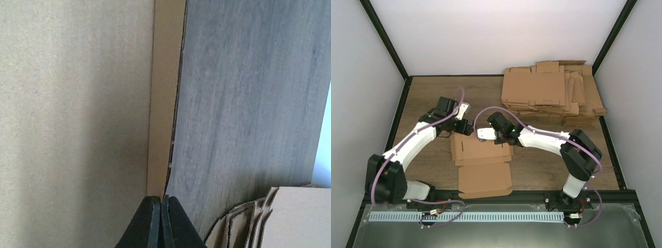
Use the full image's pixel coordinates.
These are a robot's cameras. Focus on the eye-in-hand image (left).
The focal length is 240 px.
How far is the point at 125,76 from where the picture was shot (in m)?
0.17

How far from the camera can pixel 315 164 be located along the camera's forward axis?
474 mm

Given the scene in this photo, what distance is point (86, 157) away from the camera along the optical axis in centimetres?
16.2

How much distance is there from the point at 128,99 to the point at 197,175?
4.33 inches

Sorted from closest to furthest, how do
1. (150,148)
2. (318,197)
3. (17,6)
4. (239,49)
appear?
(17,6) < (150,148) < (239,49) < (318,197)

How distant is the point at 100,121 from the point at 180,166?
0.301ft

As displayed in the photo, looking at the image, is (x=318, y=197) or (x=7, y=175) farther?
(x=318, y=197)

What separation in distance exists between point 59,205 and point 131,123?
0.07 meters

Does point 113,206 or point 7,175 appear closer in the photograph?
point 7,175

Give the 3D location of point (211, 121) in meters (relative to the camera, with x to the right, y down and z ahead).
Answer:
(0.045, -0.003, 0.241)

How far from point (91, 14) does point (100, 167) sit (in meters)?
0.10

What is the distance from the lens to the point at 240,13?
0.802ft

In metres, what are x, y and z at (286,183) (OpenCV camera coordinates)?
(0.188, 0.093, 0.381)

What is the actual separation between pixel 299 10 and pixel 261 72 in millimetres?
117

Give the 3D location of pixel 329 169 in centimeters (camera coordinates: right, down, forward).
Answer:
(30.3, 8.3, 45.5)

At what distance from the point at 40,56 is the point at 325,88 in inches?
17.81

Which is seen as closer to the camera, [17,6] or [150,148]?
[17,6]

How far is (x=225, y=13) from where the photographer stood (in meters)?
0.23

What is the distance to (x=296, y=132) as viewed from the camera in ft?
1.23

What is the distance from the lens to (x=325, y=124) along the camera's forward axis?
46.3cm

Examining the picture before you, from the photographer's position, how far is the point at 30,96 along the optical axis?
13.5cm

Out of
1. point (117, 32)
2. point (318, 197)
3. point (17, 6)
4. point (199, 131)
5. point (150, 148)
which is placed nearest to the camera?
point (17, 6)

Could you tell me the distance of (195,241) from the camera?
0.06 meters
